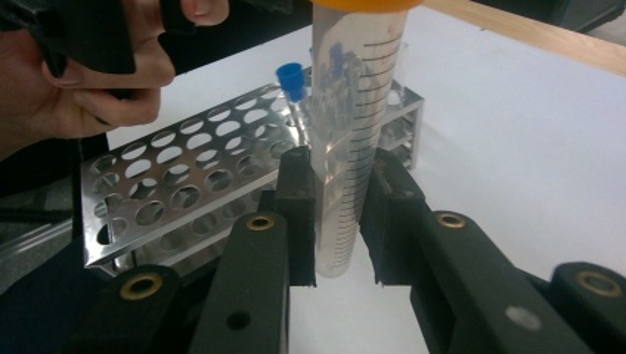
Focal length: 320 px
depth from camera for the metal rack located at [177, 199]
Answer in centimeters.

Roughly 20.4 centimeters from the viewpoint.

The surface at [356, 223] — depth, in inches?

I'd say 3.8 inches.

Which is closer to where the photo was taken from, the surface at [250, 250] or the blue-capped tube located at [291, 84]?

The surface at [250, 250] is nearer the lens.

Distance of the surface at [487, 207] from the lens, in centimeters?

About 24.8 centimeters.

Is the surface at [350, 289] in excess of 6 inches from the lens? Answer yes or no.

yes

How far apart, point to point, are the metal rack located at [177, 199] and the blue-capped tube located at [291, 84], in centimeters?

It's about 10.2 centimeters.

